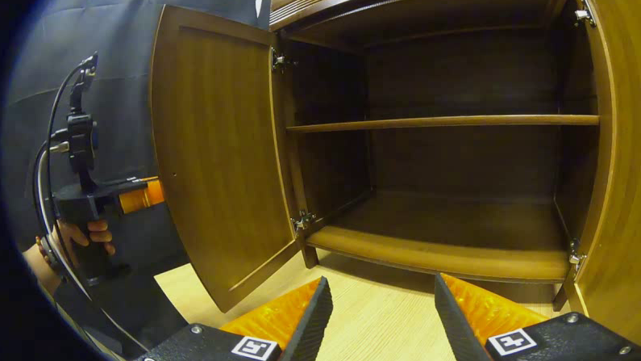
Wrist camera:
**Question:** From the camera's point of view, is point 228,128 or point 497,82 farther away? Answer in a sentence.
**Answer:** Of point 497,82 and point 228,128, the one farther from the camera is point 497,82.

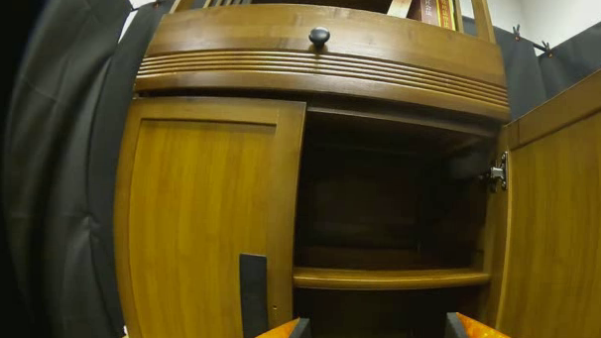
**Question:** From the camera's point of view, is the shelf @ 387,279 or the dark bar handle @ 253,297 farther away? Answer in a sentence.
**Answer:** Of the dark bar handle @ 253,297 and the shelf @ 387,279, the one farther from the camera is the shelf.

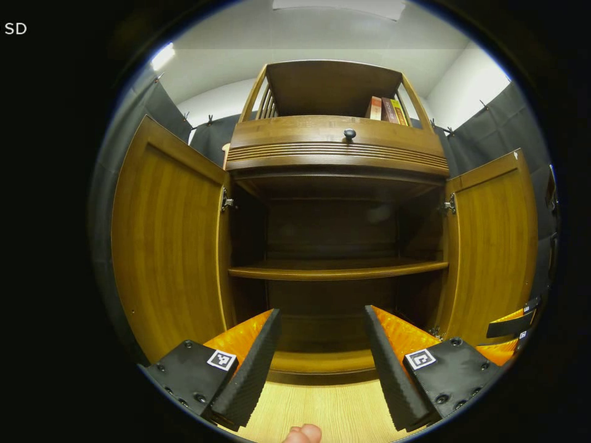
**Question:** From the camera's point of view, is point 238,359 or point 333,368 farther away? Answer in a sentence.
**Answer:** Of point 333,368 and point 238,359, the one farther from the camera is point 333,368.

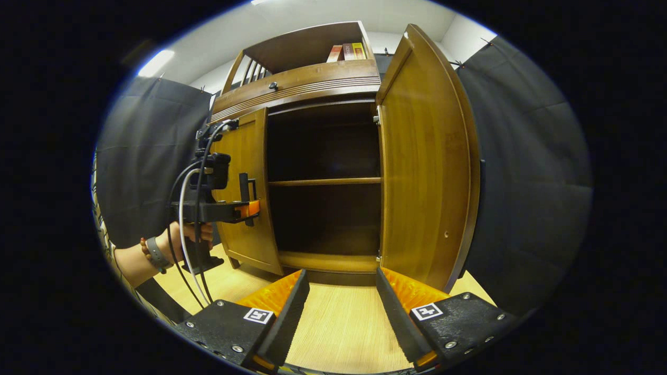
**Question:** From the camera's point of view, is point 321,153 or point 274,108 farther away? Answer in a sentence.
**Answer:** Of point 274,108 and point 321,153, the one farther from the camera is point 321,153.

